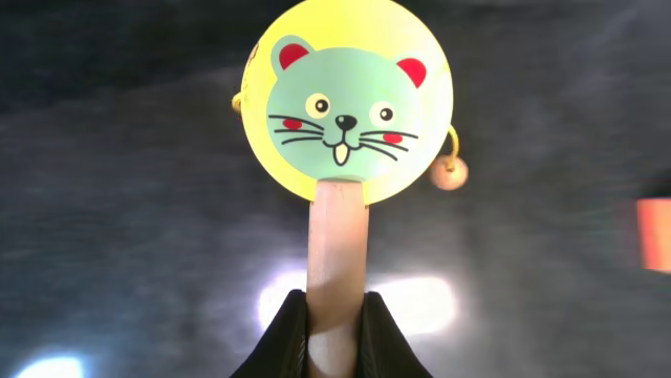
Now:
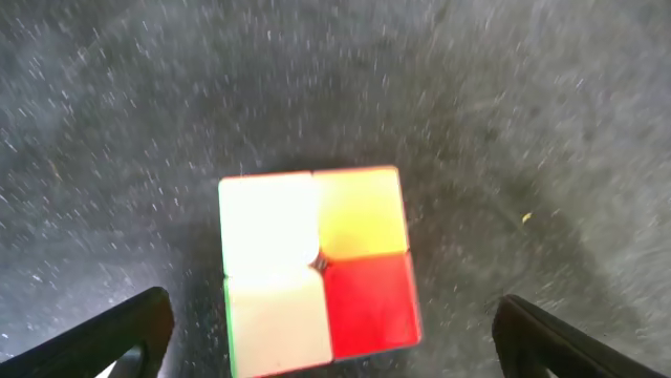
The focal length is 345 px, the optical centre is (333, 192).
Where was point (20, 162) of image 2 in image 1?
[543, 152]
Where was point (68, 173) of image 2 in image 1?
[565, 158]
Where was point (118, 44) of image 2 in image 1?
[587, 81]
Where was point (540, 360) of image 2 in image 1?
on the gripper
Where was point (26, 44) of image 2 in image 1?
[542, 86]
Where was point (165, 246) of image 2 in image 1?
[614, 196]
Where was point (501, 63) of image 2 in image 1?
out of view
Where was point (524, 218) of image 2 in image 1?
out of view
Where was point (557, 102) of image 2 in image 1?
out of view
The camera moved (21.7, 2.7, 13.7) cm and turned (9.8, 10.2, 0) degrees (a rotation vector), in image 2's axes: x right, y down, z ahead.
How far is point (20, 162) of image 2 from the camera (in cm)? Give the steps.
Match in image 1: (543, 152)
Lens distortion: small
Corrected for the turn = (543, 152) rotated by (-9.8, -10.2, 0) degrees = (465, 212)
Shift in x = 465 − 20 = 445 px
Pixels from centre = 465 − 333 = 132 px
Depth = (focal length × move right − pixels from centre × move ahead) / shift = (345 × 21.7 − 132 × 13.7) / 445 = (7486.5 − 1808.4) / 445 = 5678.1 / 445 = 12.8 cm
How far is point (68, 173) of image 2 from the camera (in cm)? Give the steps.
Match in image 1: (565, 158)
Lens distortion: small
Corrected for the turn = (565, 158) rotated by (-9.8, -10.2, 0) degrees = (484, 218)
Shift in x = 484 − 68 = 416 px
Pixels from centre = 484 − 333 = 151 px
Depth = (focal length × move right − pixels from centre × move ahead) / shift = (345 × 21.7 − 151 × 13.7) / 416 = (7486.5 − 2068.7) / 416 = 5417.8 / 416 = 13.0 cm
